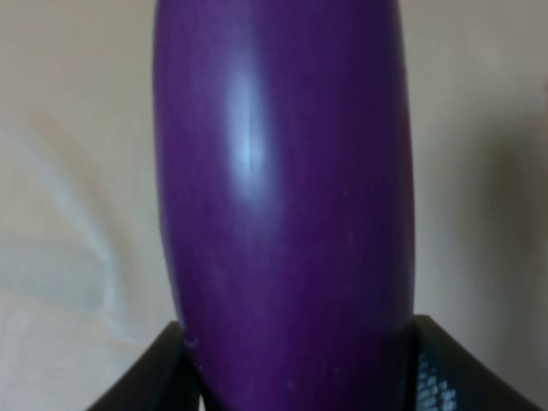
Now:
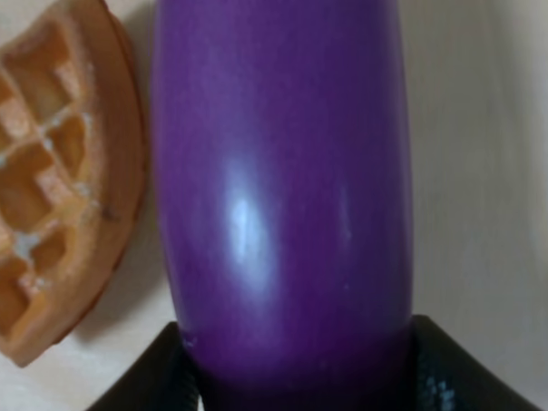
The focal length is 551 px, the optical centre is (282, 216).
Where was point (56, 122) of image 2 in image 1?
out of view
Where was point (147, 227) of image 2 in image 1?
out of view
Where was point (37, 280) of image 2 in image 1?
out of view
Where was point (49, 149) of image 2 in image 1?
out of view
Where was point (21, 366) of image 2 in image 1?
out of view
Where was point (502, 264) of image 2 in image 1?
out of view
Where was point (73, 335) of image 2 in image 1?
out of view
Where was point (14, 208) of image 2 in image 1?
out of view
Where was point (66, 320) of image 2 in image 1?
out of view
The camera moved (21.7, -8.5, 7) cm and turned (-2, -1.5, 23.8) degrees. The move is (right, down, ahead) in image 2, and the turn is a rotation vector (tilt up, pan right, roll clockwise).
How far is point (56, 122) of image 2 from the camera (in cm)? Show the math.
Same point in image 1: out of view, so can't triangulate
Estimated depth ≈ 14.8 cm
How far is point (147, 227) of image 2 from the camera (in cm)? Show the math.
Same point in image 1: out of view, so can't triangulate
Estimated depth ≈ 18.8 cm
